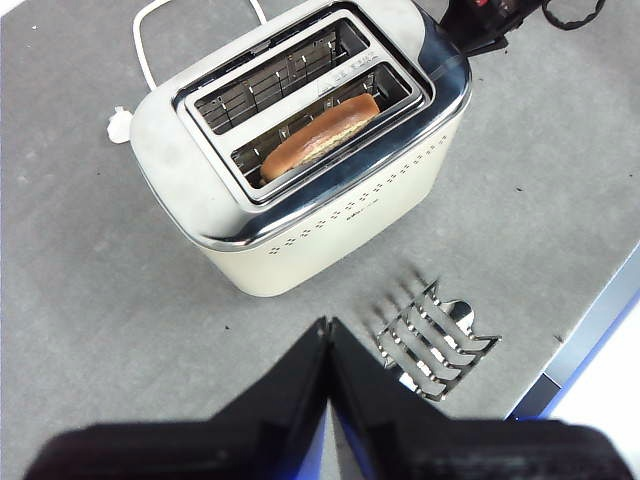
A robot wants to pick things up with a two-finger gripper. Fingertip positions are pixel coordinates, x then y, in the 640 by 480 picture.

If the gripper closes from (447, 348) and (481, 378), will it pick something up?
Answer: Yes

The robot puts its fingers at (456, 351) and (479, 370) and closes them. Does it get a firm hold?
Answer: Yes

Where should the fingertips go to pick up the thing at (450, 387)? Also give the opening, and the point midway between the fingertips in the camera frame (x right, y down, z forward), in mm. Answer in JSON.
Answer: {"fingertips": [[452, 350], [481, 373]], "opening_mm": 32, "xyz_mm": [130, 113, 425]}

